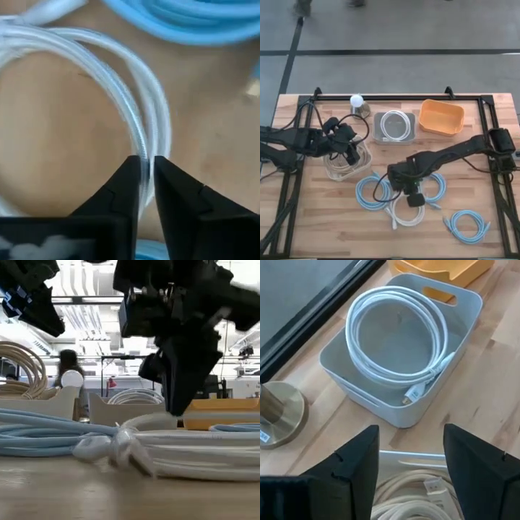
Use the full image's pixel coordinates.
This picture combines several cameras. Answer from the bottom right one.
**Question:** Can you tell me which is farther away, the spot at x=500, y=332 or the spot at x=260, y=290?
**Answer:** The spot at x=260, y=290 is further away.

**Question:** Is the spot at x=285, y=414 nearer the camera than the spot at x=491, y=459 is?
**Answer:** Nope.

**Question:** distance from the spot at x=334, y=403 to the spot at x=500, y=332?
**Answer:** 284 mm

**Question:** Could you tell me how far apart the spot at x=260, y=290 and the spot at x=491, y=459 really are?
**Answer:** About 2513 mm apart.

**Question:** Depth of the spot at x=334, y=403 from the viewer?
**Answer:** Estimated at 352 mm.

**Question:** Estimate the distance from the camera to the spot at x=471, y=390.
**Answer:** Roughly 330 mm from the viewpoint.

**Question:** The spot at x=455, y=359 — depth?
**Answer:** Roughly 320 mm.

